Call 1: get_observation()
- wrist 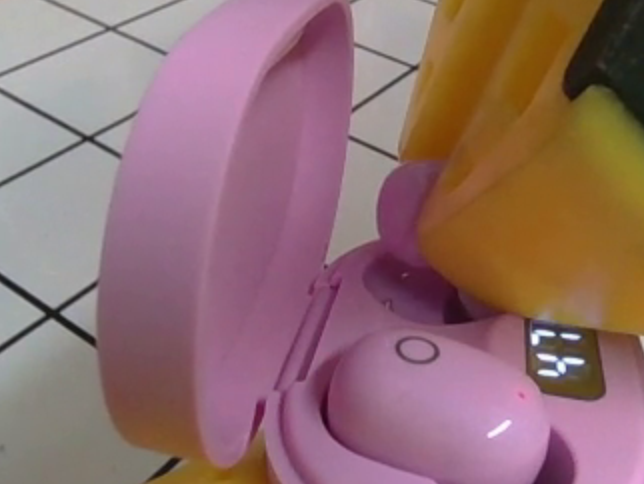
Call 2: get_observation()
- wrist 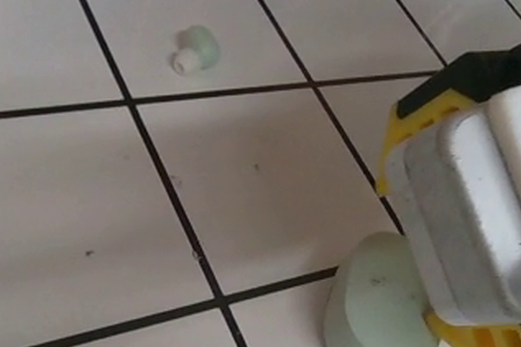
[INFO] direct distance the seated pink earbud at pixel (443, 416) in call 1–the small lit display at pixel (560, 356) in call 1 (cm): 2
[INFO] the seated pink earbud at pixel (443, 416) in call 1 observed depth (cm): 7
